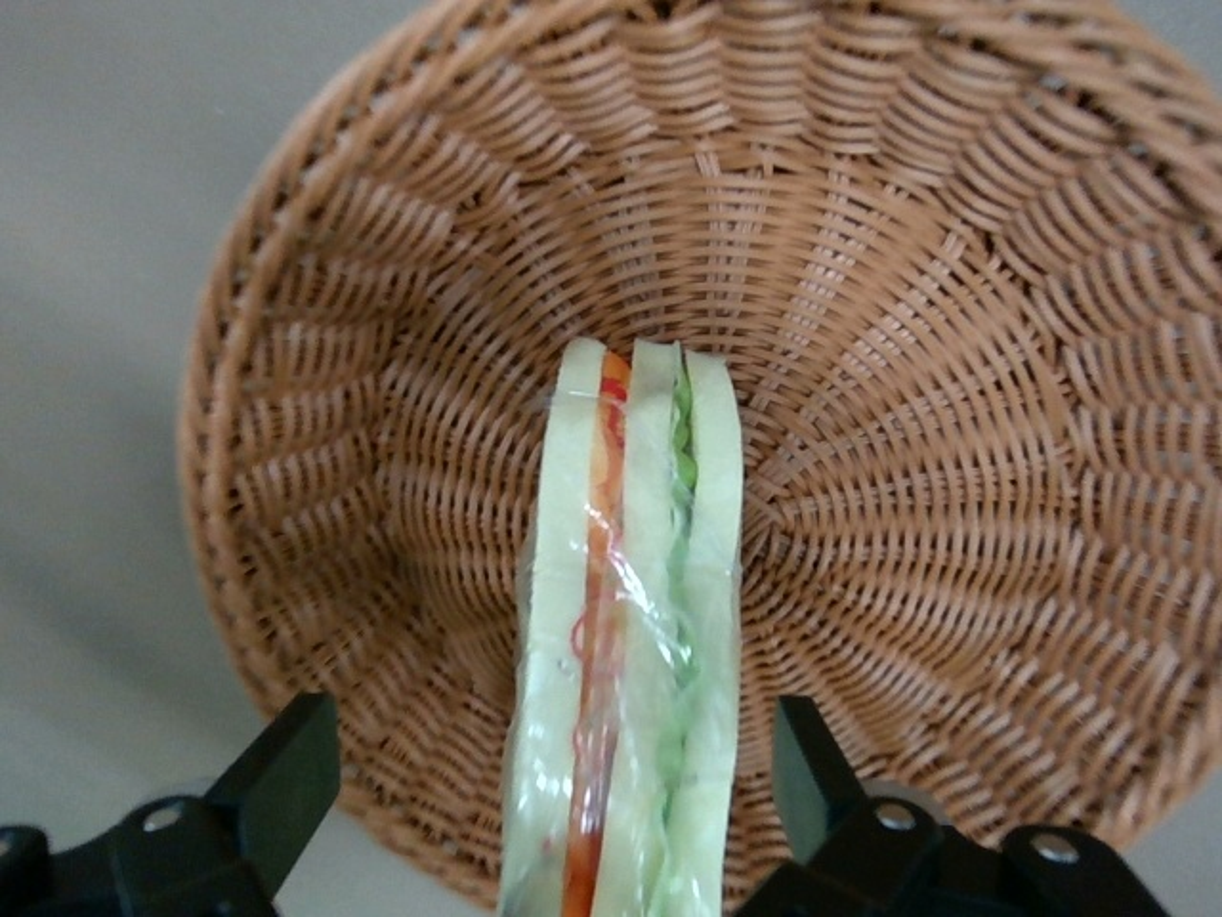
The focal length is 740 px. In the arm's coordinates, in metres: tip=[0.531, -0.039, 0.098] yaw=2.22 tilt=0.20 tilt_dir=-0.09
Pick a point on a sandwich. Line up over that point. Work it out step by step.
Sandwich: at (631, 631)
Where the gripper would land: (561, 705)
Error right in the image ≈ 0.014 m
Error up in the image ≈ 0.016 m
Image right, in the arm's axes = (cos(yaw), sin(yaw)) = (cos(2.22), sin(2.22)) = (-0.605, 0.797)
Image up, in the arm's axes = (-sin(yaw), cos(yaw)) = (-0.797, -0.605)
Move = error right × image right + error up × image up = 0.014 × (-0.605, 0.797) + 0.016 × (-0.797, -0.605) = (-0.021, 0.001) m
Target = tip + move = (0.531, -0.039) + (-0.021, 0.001) = (0.510, -0.038) m
Length of the move = √((-0.021)² + 0.001²) = 0.021 m
Lined up already (within 0.02 m)? 0.021 ≥ 0.02, so no
